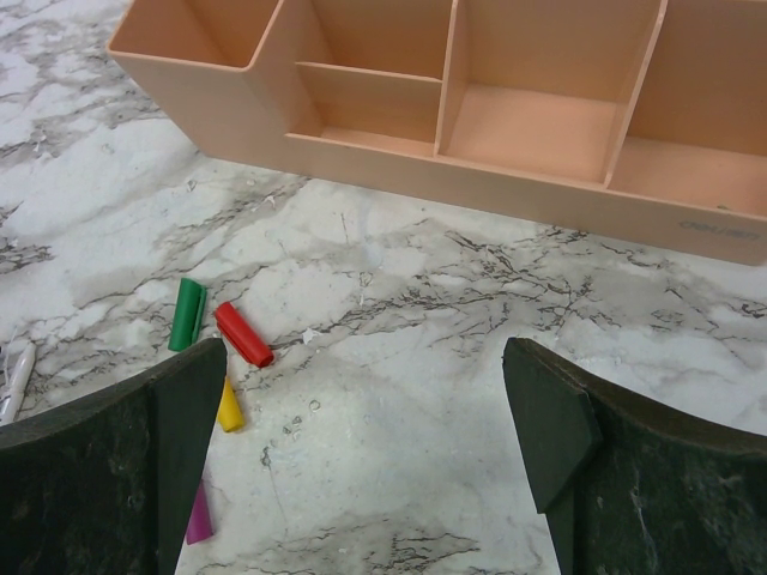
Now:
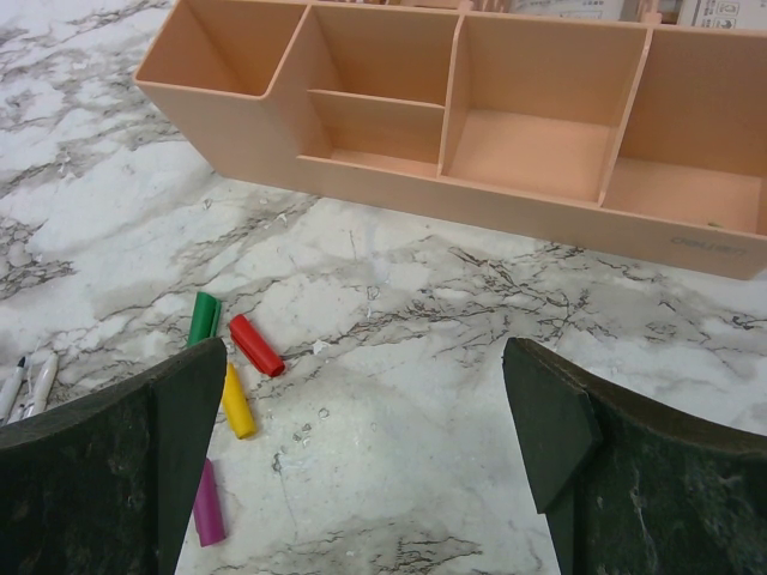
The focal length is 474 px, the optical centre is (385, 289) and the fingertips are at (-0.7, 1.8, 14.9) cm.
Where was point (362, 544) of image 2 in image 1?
[355, 541]
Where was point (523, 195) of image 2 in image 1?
[525, 176]
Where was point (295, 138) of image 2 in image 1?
[282, 114]
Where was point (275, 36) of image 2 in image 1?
[259, 4]
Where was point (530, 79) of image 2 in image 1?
[533, 52]
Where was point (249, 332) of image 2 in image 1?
[236, 321]
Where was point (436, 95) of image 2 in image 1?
[433, 68]
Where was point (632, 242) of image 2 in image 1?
[638, 226]
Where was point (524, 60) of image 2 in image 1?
[527, 31]
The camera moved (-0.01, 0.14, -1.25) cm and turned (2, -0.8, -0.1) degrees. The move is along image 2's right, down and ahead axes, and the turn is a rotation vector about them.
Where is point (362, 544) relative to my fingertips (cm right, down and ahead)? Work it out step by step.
In image 1: (355, 541)
Lens distortion: small
Corrected for the turn = (355, 541) rotated by (-2, 0.8, 0.1) degrees = (361, 562)
Shift in y = 562 - 544 = 18 px
Pixels from centre = 562 - 289 = 273 px
Depth = (focal length * move down - pixels from centre * move ahead) / shift = (474 * 0.14 - 273 * (-1.25)) / 18 = (66.36 - (-341.25)) / 18 = 407.61 / 18 = 22.6 cm
Right of the camera = (x - centre x) * depth / focal length = (362 - 385) * 22.6 / 474 = -1.1 cm
Down from the camera = (y - centre y) * depth / focal length = (544 - 289) * 22.6 / 474 = 12.2 cm
Offset = (right, down, depth) - fingertips = (-1.1, 12.2, 22.6) - (-0.7, 1.8, 14.9) = (-0.4, 10.4, 7.7) cm
Would the fingertips close on that exact spot? no
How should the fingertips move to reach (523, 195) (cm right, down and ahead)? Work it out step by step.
In image 1: (525, 176)
Lens distortion: small
Corrected for the turn = (525, 176) rotated by (-2, 0.8, 0.1) degrees = (531, 193)
Shift in x = 531 - 523 = 8 px, too small to triangulate
Depth by eye: about 22.9 cm
Right of the camera = (x - centre x) * depth / focal length = (523 - 385) * 22.9 / 474 = 6.7 cm
Down from the camera = (y - centre y) * depth / focal length = (195 - 289) * 22.9 / 474 = -4.5 cm
Offset = (right, down, depth) - fingertips = (6.7, -4.5, 22.9) - (-0.7, 1.8, 14.9) = (7.4, -6.3, 8.0) cm
Would the fingertips close on that exact spot? no
